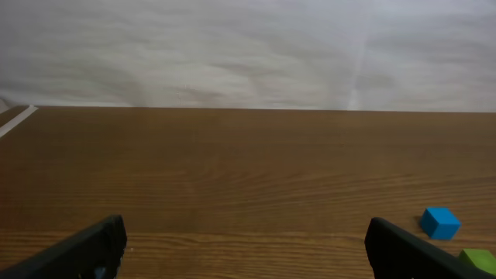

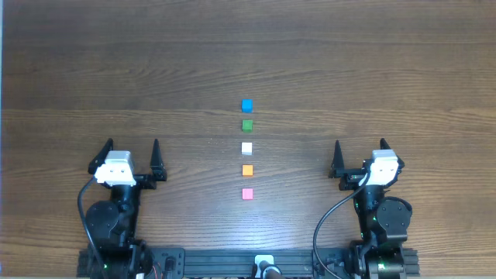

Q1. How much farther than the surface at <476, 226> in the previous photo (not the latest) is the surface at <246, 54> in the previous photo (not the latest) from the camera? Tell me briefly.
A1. About 257 millimeters.

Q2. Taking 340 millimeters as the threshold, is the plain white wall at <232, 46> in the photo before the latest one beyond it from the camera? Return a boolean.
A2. True

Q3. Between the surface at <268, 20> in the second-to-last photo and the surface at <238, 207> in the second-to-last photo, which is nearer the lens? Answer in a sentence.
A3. The closer one is the surface at <238, 207> in the second-to-last photo.

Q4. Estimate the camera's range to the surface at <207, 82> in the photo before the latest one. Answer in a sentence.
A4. The surface at <207, 82> in the photo before the latest one sits about 611 millimeters away.

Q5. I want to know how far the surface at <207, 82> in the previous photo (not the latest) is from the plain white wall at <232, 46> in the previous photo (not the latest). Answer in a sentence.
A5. The distance is about 102 millimeters.

